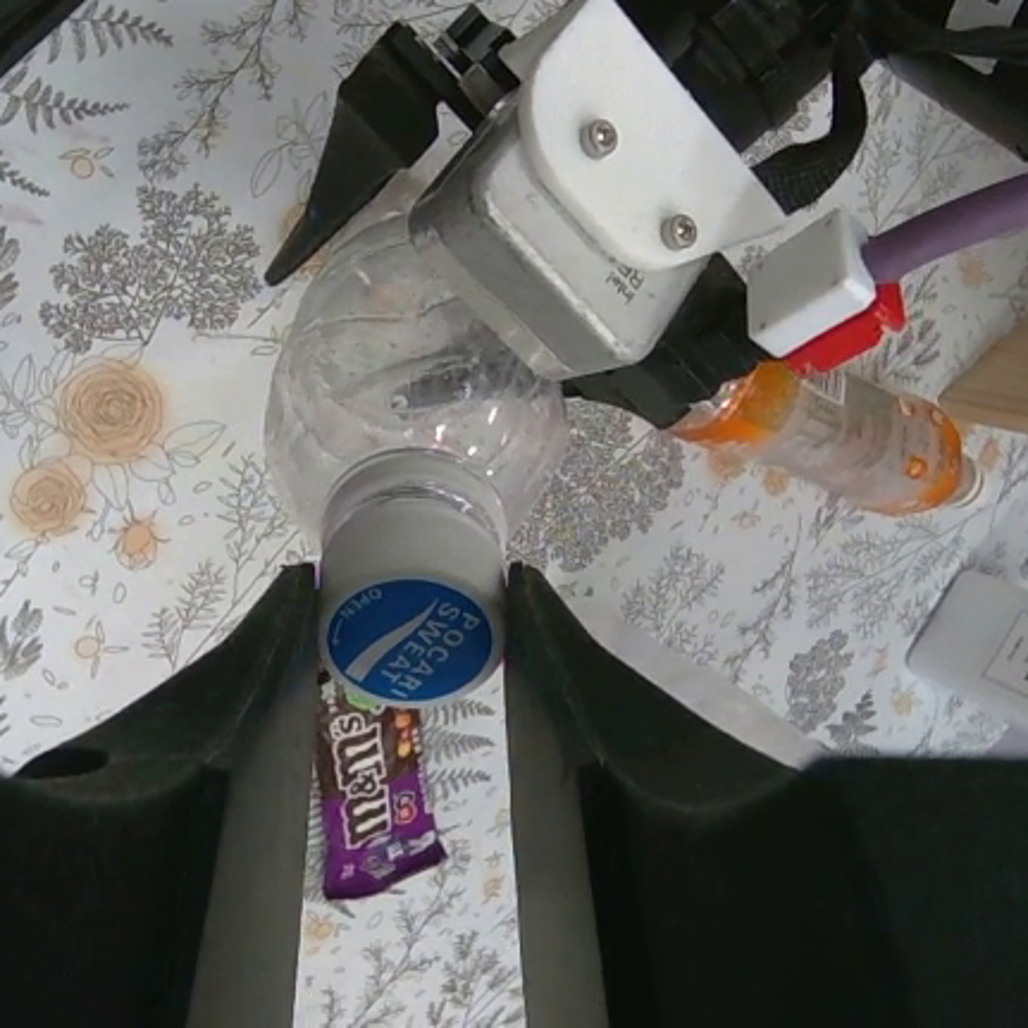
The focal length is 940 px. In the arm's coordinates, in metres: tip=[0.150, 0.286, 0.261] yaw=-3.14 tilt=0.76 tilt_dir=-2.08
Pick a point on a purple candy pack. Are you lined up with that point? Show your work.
Purple candy pack: pixel (373, 804)
Where the gripper would land, going straight down: (416, 586)
Offset right in the image ~ 0.082 m, ignoring height (the point only appears left of the landing spot because of the viewpoint)
Offset up in the image ~ -0.200 m
Image right, in the arm's axes = (cos(yaw), sin(yaw)) = (cos(-3.14), sin(-3.14)) = (-1.000, -0.002)
Image up, in the arm's axes = (-sin(yaw), cos(yaw)) = (0.002, -1.000)
Move = offset right * image right + offset up * image up = 0.082 * (-1.000, -0.002) + (-0.200) * (0.002, -1.000) = (-0.082, 0.200) m
Target = tip + move = (0.150, 0.286) + (-0.082, 0.200) = (0.068, 0.486) m
Length of the move = sqrt((-0.082)**2 + 0.200**2) = 0.216 m
Lined up (within 0.02 m)? 0.216 >= 0.02, so no
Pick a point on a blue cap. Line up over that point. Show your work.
Blue cap: pixel (409, 640)
Where the gripper would land, going straight down: (416, 586)
Offset right in the image ~ -0.006 m
Offset up in the image ~ -0.004 m
Image right, in the arm's axes = (cos(yaw), sin(yaw)) = (cos(-3.14), sin(-3.14)) = (-1.000, -0.002)
Image up, in the arm's axes = (-sin(yaw), cos(yaw)) = (0.002, -1.000)
Move = offset right * image right + offset up * image up = -0.006 * (-1.000, -0.002) + (-0.004) * (0.002, -1.000) = (0.006, 0.004) m
Target = tip + move = (0.150, 0.286) + (0.006, 0.004) = (0.156, 0.290) m
Length of the move = sqrt(0.006**2 + 0.004**2) = 0.007 m
Lined up to begin with (within 0.02 m)? 0.007 < 0.02, so yes
